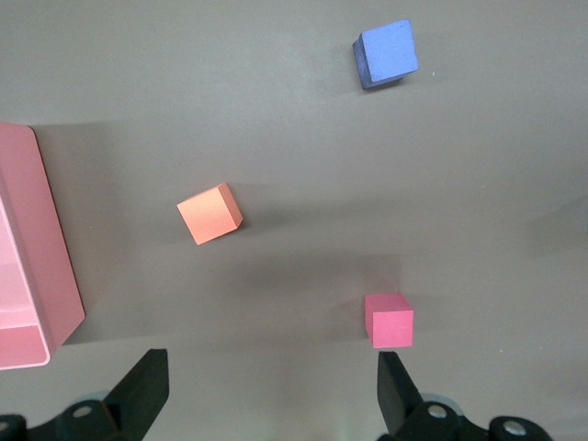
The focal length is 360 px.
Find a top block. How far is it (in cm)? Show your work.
Location: (384, 50)
Edge pixels: (357, 62), (413, 46)
Size in the image = sqrt((413 - 357)^2 + (62 - 46)^2) = 58 px
True size ≈ 7.1 cm
Depth = focal length * true size / size in the image = 360 * 7.1 / 58 = 44.1 cm
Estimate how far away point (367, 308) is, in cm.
54.3
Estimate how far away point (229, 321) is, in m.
0.572
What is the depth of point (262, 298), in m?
0.563
